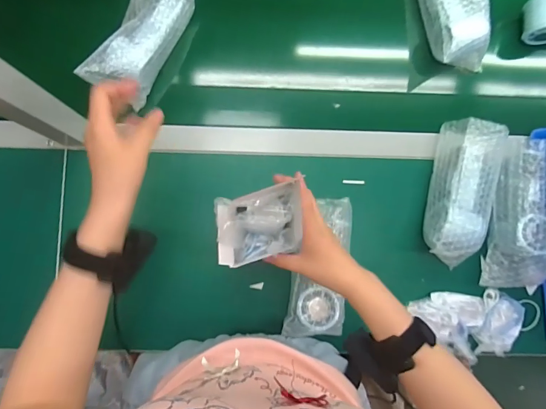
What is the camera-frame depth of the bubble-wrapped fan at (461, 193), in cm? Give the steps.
Edges: (479, 118), (446, 266)
Real span parallel to the image plane ≈ 22.3 cm
Apparent span = √((479 − 446)² + (266 − 118)²) = 152 px
Focal length ≈ 360 px
Distance from the camera = focal length × real span / apparent span = 360 × 22.3 / 152 = 52.8 cm
